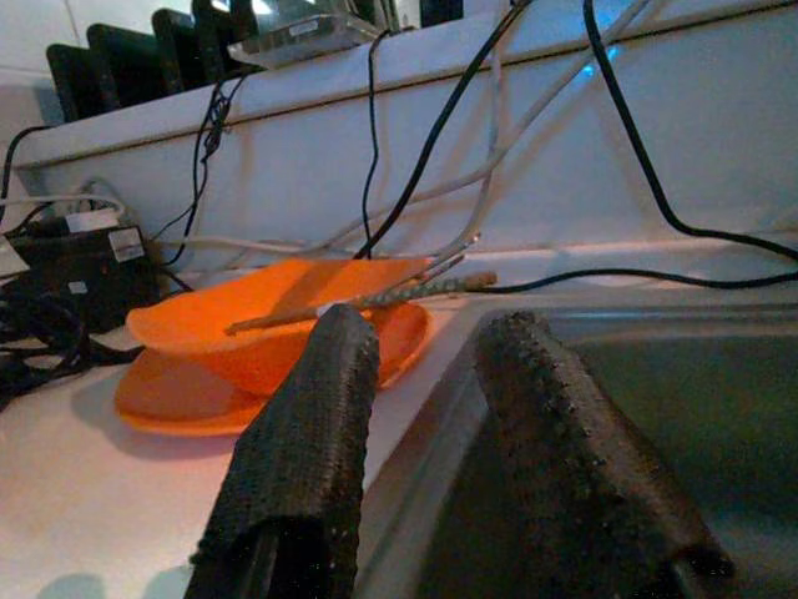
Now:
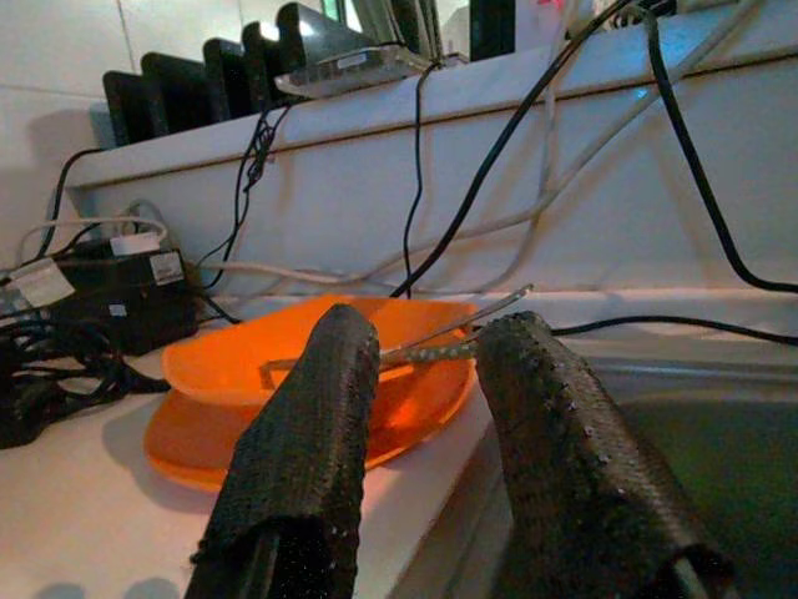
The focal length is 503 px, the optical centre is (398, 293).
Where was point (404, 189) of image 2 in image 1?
[361, 156]
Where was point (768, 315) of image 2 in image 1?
[699, 262]
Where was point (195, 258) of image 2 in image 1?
[155, 233]
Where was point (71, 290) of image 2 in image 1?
[26, 267]
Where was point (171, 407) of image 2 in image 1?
[140, 367]
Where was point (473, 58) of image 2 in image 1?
[423, 24]
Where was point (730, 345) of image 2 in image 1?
[666, 291]
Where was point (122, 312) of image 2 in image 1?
[82, 289]
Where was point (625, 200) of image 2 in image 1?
[569, 159]
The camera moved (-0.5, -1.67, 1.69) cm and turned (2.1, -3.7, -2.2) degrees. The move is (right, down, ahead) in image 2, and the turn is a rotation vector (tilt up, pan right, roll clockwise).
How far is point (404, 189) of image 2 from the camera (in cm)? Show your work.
Match in image 1: (361, 156)
Lens distortion: small
Corrected for the turn = (361, 156) rotated by (-2.1, 3.7, 2.2) degrees = (399, 175)
Shift in y = 175 − 189 = -14 px
Pixels from centre = 175 − 293 = -118 px
Depth = (focal length × move down − pixels from centre × move ahead) ÷ shift = (503 × (-1.67) − (-118) × 1.69) ÷ (-14) = (-840.01 − (-199.42)) ÷ (-14) = -640.59 ÷ (-14) = 45.8 cm
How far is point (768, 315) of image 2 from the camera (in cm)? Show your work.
Match in image 1: (699, 262)
Lens distortion: small
Corrected for the turn = (699, 262) rotated by (-2.1, 3.7, 2.2) degrees = (745, 292)
Shift in x = 745 − 768 = -23 px
Pixels from centre = 745 − 398 = 347 px
Depth = (focal length × move right − pixels from centre × move ahead) ÷ shift = (503 × (-0.5) − 347 × 1.69) ÷ (-23) = (-251.5 − 586.43) ÷ (-23) = -837.93 ÷ (-23) = 36.4 cm
